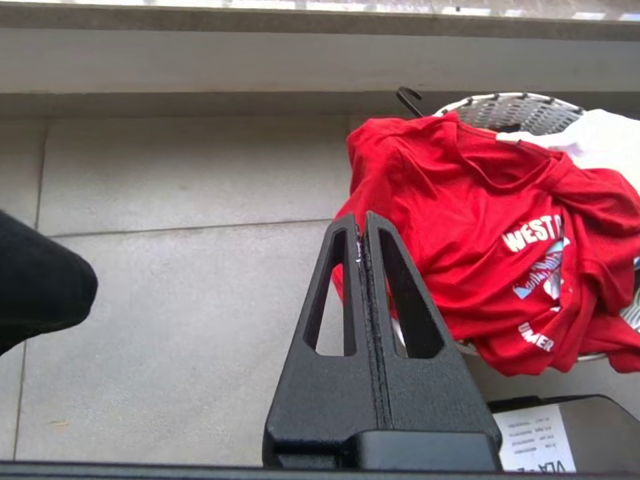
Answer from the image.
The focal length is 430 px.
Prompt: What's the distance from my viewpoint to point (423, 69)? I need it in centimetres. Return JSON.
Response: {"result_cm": 84.2}

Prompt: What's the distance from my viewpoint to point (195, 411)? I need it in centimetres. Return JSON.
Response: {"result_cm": 72.6}

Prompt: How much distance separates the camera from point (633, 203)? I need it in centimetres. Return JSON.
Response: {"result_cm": 48.8}

